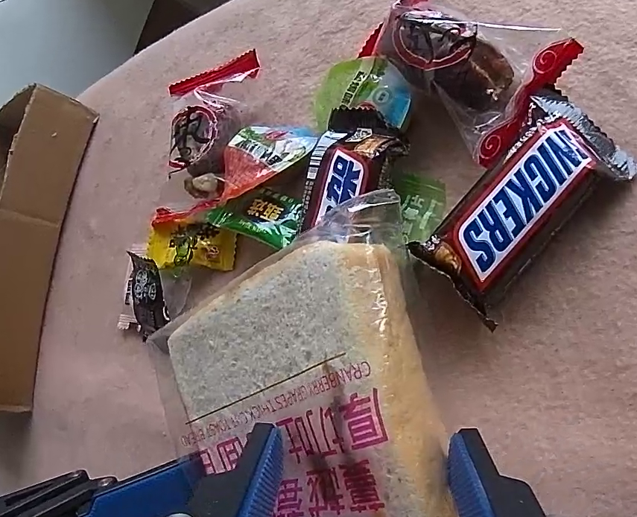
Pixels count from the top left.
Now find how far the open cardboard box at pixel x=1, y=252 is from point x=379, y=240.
~288 mm
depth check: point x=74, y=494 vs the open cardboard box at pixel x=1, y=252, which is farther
the open cardboard box at pixel x=1, y=252
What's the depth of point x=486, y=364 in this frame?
~134 mm
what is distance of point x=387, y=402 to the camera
~102 mm
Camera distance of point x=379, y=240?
~126 mm
